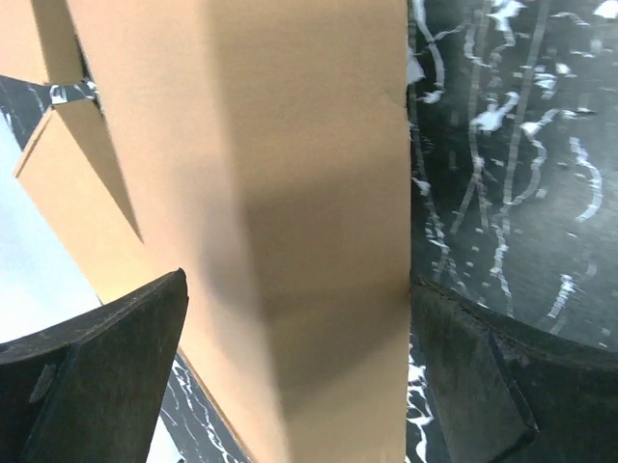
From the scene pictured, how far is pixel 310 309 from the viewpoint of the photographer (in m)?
0.130

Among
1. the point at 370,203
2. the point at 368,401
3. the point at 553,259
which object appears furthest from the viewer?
the point at 553,259

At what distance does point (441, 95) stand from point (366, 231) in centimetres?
10.1

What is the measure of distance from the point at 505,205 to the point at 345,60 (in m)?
0.131

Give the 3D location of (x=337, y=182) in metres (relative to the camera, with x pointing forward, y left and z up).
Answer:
(0.118, -0.011, 0.016)

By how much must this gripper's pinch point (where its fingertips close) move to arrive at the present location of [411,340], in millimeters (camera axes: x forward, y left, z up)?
(107, -76, -53)

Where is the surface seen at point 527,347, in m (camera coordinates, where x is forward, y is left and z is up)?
(0.076, -0.046, -0.023)

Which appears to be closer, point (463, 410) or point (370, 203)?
point (463, 410)

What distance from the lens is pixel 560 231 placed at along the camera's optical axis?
0.607 feet

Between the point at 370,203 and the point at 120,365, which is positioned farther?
the point at 370,203

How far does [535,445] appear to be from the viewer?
70mm

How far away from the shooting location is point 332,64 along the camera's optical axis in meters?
0.105

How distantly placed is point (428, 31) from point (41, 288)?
485 mm

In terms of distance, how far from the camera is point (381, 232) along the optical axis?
0.131m

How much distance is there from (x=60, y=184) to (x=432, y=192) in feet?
1.045

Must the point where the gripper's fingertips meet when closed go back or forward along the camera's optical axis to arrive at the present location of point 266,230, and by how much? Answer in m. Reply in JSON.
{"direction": "back", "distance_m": 0.034}

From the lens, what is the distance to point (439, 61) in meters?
0.181

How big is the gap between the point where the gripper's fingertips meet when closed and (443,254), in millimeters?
111

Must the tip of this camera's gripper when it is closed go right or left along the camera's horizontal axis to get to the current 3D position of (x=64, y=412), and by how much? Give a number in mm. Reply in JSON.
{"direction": "left", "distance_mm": 44}

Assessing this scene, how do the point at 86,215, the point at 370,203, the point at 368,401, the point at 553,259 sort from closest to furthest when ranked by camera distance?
1. the point at 370,203
2. the point at 368,401
3. the point at 553,259
4. the point at 86,215

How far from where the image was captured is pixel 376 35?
0.106 meters

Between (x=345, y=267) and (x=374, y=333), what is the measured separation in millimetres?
33

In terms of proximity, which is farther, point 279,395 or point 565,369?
point 279,395

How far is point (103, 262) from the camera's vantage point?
1.177ft

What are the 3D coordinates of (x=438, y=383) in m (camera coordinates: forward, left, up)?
(0.117, -0.042, -0.046)

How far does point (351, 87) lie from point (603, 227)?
0.488 ft

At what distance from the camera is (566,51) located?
15.6cm
